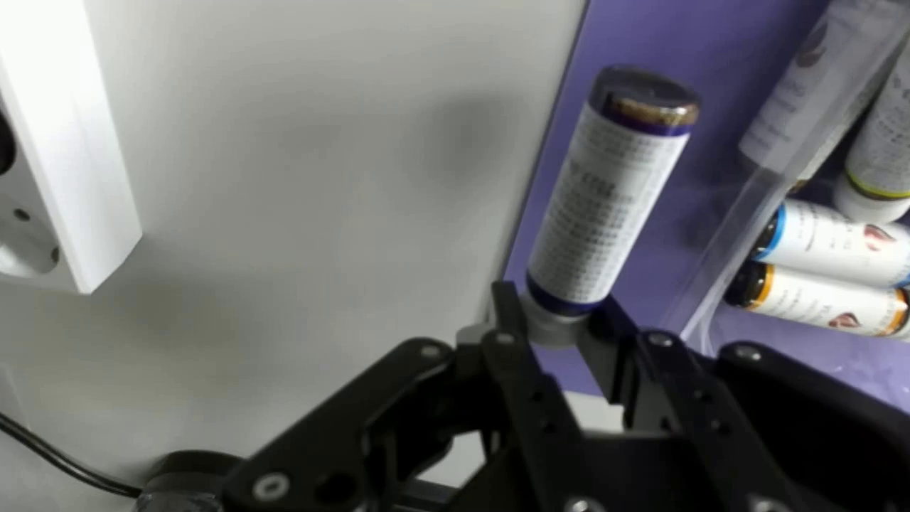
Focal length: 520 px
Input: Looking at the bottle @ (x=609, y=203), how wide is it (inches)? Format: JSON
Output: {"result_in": 1.0}
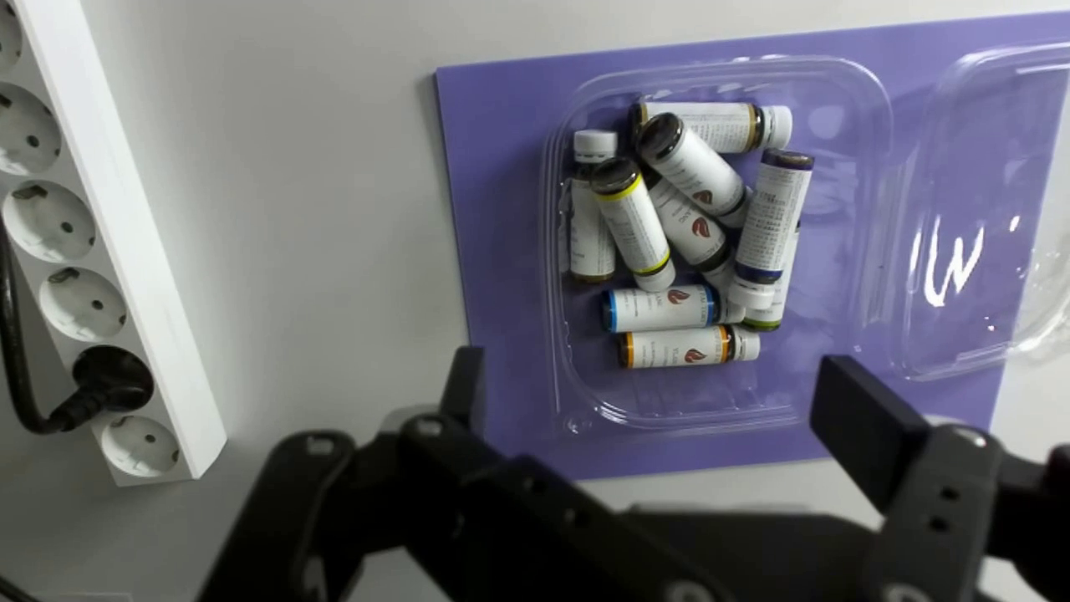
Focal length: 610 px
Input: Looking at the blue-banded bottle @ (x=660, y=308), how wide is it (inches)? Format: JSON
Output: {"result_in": 0.9}
